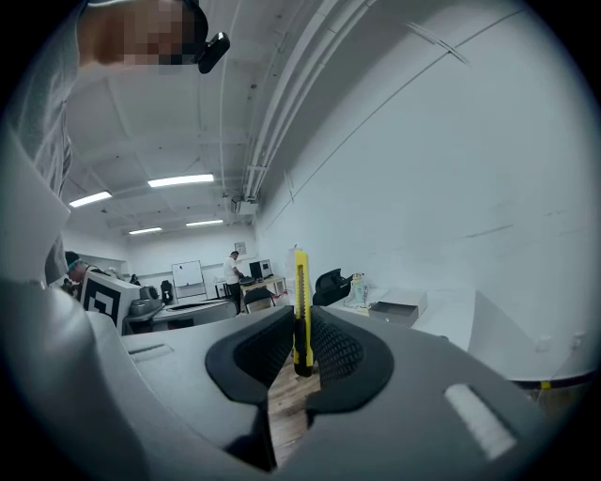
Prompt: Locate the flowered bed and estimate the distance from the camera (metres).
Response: Not found

Prompt: What's the 3D distance the yellow utility knife seen at [300, 302] to pixel [260, 288]?
Response: 2.30 meters

Prompt: Tell me the distance from the viewpoint to pixel [304, 249].
Response: 2.19 meters

